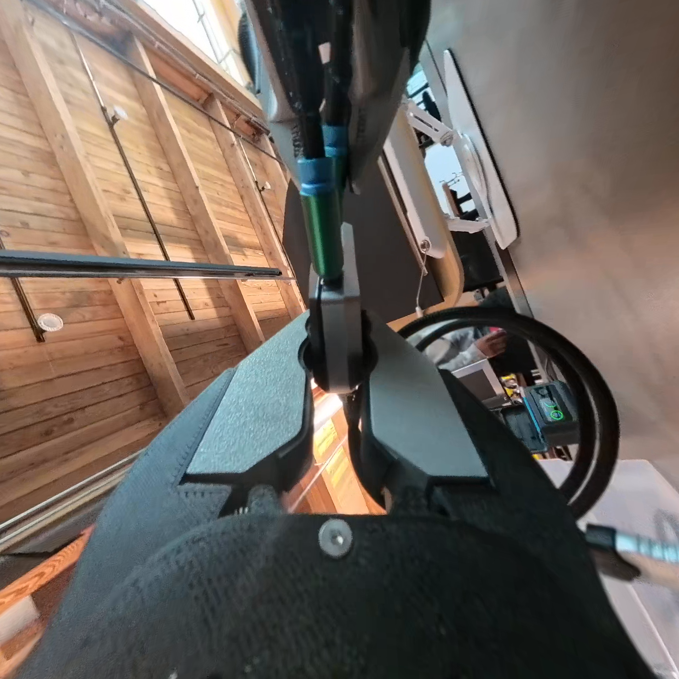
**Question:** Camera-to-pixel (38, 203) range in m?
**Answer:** 2.27 m

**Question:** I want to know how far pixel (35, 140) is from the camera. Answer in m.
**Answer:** 2.41 m

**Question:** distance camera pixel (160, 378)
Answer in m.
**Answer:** 2.49 m

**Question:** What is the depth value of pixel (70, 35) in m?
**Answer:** 3.05 m

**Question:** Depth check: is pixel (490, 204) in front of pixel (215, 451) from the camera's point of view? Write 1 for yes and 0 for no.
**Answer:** 0

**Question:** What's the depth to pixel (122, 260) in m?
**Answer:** 2.22 m

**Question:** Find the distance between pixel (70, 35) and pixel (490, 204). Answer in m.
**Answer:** 5.10 m

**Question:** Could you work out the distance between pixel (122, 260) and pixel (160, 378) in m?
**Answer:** 1.00 m

